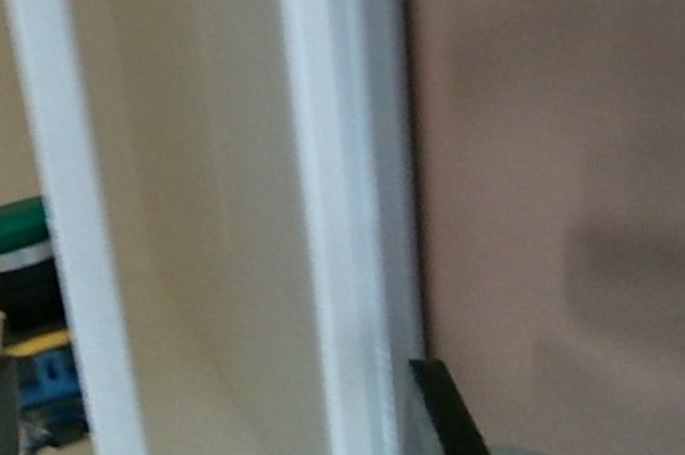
How far forward of the tool tip is the green-capped button at 7,228, along the tool axis? Measure in centimeters. Answer: 10.8
Which way should I jog the tool to line it up with the green-capped button at 7,228, left or right? Answer: left
